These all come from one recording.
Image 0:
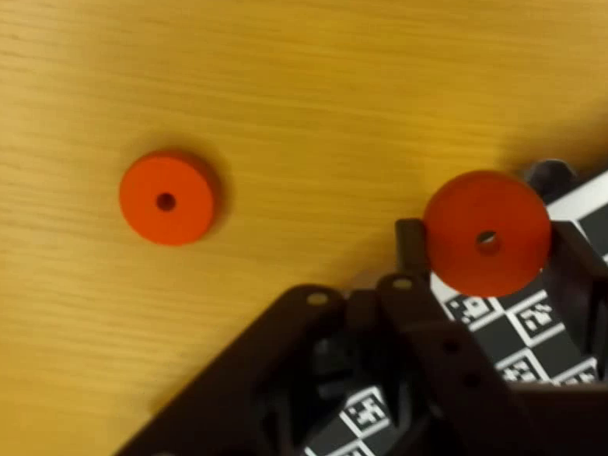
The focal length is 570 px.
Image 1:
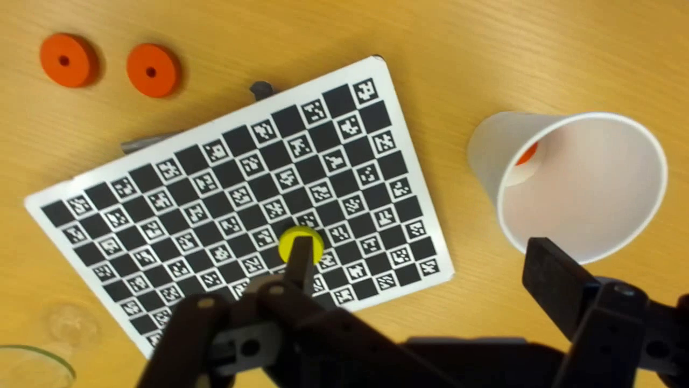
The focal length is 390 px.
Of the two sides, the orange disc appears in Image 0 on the right.
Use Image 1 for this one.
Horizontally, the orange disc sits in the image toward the left.
